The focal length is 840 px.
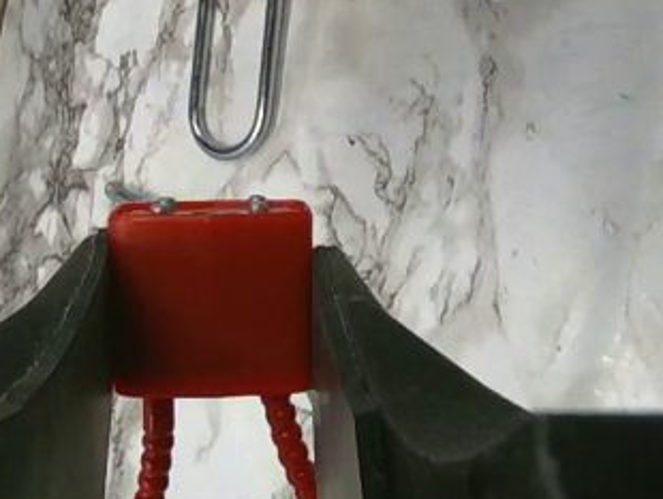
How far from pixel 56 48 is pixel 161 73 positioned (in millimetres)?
76

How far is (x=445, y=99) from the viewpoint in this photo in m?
0.33

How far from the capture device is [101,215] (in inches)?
16.39

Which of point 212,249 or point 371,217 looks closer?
point 212,249

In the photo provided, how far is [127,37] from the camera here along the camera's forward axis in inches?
15.91

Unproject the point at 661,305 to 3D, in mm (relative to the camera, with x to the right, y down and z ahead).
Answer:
(110, 18, 293)

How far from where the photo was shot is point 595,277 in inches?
11.93

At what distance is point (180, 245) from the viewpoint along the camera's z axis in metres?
0.13

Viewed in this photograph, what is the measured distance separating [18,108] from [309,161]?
190 mm

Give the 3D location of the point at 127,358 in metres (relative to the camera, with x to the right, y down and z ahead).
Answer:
(-0.033, 0.017, 0.135)

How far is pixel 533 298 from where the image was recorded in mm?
314

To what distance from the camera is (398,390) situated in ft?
0.28

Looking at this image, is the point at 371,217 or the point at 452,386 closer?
the point at 452,386

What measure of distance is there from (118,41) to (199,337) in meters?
0.31

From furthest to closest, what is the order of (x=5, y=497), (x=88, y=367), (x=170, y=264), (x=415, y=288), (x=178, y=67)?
1. (x=178, y=67)
2. (x=415, y=288)
3. (x=170, y=264)
4. (x=88, y=367)
5. (x=5, y=497)

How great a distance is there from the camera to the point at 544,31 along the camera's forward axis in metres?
0.31

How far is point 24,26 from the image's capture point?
1.444 ft

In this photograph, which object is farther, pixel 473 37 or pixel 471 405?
pixel 473 37

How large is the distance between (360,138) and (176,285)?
0.22m

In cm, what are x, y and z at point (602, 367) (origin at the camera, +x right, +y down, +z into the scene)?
(9.3, 4.0, 30.4)

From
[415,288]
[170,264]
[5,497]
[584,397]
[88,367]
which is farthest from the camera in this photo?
[415,288]

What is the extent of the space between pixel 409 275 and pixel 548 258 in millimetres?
55

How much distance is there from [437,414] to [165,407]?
2.97 inches
